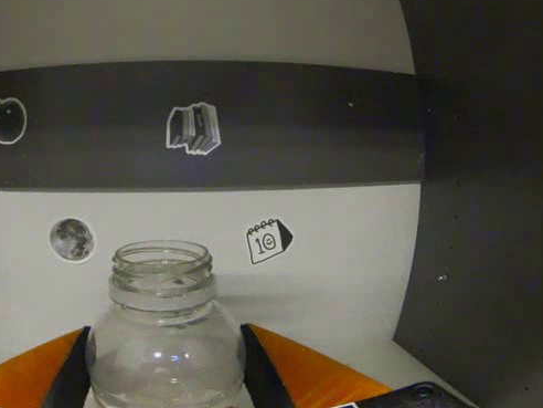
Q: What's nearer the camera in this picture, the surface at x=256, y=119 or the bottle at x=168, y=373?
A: bottle at x=168, y=373
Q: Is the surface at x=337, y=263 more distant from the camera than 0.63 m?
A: Nope.
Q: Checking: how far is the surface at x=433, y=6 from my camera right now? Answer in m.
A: 0.252
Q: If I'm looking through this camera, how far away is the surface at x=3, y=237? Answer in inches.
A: 8.5
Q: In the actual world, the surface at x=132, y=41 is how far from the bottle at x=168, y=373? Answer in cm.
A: 24.3
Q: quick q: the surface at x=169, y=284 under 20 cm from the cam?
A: Yep.
